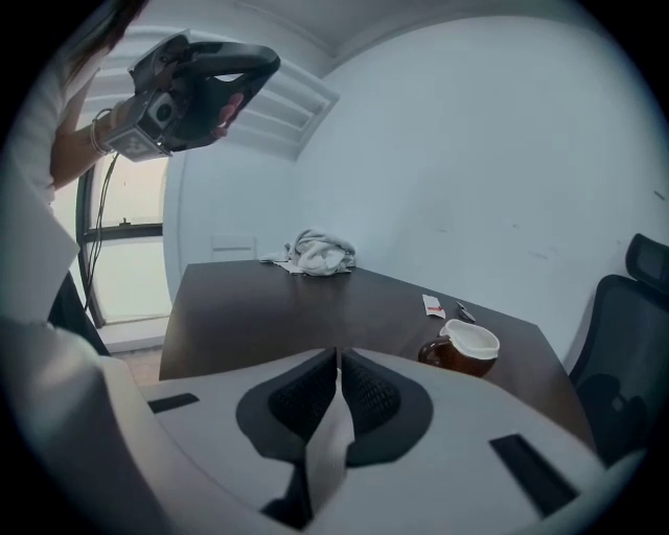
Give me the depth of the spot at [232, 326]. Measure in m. 0.281 metres or so.
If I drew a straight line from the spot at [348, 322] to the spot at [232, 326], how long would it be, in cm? It's about 25.4 centimetres.
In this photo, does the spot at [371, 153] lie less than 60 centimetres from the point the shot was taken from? no
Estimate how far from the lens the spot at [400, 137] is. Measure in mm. The spot at [400, 137] sits about 671 millimetres away.
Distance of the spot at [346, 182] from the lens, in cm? 97.6 centimetres from the camera.
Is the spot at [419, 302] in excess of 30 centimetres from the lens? yes
